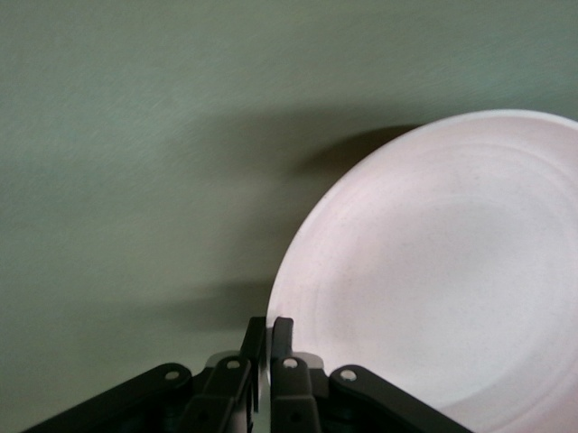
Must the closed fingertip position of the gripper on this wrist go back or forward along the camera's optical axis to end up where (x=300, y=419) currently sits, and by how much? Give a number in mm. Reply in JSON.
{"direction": "back", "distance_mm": 79}

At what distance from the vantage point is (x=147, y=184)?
166mm

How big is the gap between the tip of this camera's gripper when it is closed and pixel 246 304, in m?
0.030

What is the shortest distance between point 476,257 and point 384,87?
0.104 meters

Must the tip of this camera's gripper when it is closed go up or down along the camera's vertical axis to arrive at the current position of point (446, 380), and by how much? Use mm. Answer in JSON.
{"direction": "down", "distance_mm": 32}

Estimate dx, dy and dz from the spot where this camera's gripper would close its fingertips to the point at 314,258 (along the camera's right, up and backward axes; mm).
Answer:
(22, 43, -12)

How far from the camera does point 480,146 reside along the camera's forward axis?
167 millimetres

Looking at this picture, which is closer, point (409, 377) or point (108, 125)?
point (108, 125)

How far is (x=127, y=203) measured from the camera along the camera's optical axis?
0.168 meters

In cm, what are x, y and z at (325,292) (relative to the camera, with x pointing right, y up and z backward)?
(1.8, -3.8, -18.3)

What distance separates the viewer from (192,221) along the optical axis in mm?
172

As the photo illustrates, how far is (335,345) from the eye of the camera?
0.614 feet

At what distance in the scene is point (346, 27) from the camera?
0.154 m

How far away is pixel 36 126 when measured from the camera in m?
0.157

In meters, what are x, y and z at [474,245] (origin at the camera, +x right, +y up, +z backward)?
(0.099, -0.014, -0.188)

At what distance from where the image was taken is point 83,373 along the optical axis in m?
0.188

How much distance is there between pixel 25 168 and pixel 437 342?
232 mm

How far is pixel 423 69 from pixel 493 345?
16.0 cm

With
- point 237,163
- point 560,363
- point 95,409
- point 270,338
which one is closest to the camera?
point 95,409

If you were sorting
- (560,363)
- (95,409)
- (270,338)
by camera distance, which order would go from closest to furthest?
(95,409)
(270,338)
(560,363)

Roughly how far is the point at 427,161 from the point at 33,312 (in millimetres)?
213

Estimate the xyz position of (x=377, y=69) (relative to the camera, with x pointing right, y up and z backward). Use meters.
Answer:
(0.039, 0.069, -0.159)

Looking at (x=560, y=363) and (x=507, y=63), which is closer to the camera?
(x=507, y=63)

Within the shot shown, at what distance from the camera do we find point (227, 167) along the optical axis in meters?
0.166

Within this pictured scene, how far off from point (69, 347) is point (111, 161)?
0.339ft

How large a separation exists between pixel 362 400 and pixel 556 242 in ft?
0.516

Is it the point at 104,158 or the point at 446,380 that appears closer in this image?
the point at 104,158
